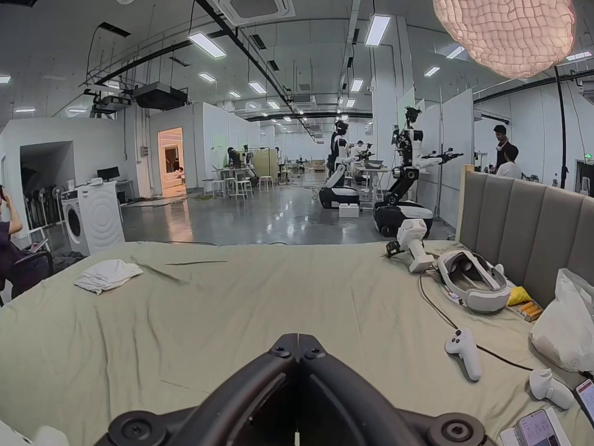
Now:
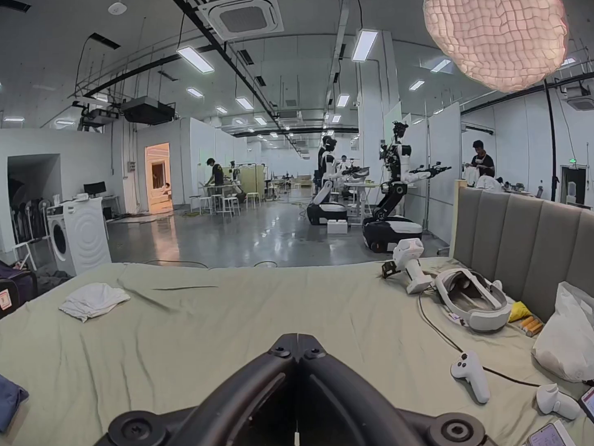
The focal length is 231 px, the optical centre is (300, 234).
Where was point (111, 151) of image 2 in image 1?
[124, 137]
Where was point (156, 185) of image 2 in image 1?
[169, 170]
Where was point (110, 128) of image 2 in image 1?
[122, 114]
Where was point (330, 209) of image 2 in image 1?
[342, 192]
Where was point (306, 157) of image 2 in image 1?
[320, 141]
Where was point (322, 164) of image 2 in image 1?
[335, 148]
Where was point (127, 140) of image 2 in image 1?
[140, 125]
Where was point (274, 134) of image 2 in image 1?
[287, 118]
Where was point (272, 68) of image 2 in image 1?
[285, 52]
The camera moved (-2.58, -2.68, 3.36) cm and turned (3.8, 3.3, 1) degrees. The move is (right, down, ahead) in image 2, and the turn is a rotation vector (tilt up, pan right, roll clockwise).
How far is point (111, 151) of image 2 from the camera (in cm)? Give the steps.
In image 1: (124, 137)
Lens distortion: too large to triangulate
Depth by eye ≈ 538.0 cm
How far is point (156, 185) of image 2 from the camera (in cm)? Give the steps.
In image 1: (169, 170)
Lens distortion: too large to triangulate
Depth by eye ≈ 666.9 cm
